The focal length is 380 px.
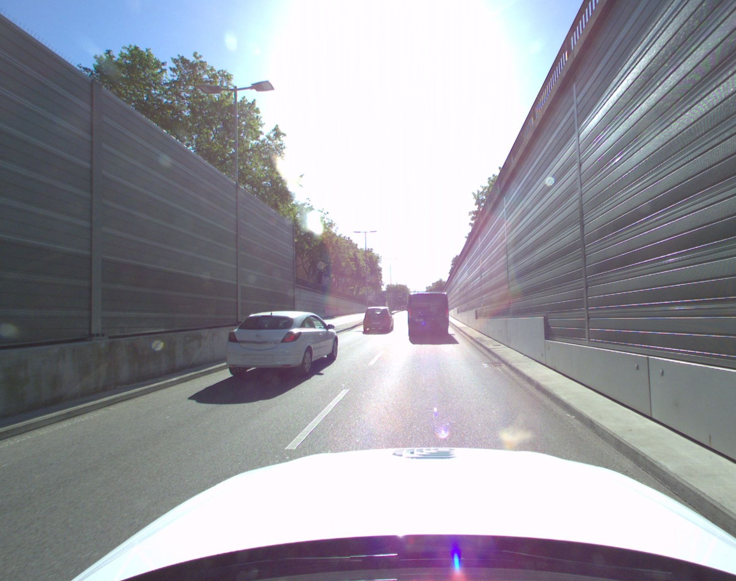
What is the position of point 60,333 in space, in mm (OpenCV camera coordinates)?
(-4687, 672, 6622)

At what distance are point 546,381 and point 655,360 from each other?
2.72 metres

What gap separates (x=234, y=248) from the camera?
39.7ft

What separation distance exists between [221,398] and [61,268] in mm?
3140

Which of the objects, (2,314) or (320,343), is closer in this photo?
(2,314)

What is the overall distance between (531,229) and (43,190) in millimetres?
9224

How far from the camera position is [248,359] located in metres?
7.80

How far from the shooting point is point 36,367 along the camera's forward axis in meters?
6.06

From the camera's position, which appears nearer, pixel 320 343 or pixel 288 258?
pixel 320 343

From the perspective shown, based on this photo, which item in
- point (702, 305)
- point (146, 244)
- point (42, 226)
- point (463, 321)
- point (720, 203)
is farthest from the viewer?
point (463, 321)

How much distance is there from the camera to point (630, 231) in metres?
4.48

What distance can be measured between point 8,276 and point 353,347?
9803 mm

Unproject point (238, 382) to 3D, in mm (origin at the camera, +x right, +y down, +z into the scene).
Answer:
(-2552, 1873, 8146)

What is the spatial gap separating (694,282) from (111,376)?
343 inches

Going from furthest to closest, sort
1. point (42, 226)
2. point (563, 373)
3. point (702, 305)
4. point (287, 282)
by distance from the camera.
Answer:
point (287, 282) → point (563, 373) → point (42, 226) → point (702, 305)

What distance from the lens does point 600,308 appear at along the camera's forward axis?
17.6 ft

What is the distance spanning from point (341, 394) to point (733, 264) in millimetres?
5658

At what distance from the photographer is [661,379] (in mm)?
3815

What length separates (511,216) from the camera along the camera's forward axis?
11.1m

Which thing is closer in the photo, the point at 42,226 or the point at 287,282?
the point at 42,226

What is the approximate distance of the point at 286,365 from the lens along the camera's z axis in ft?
25.5

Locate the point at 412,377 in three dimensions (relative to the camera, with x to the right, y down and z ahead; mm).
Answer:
(1022, 1872, 8214)

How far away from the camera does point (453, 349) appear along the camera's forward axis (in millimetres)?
13100
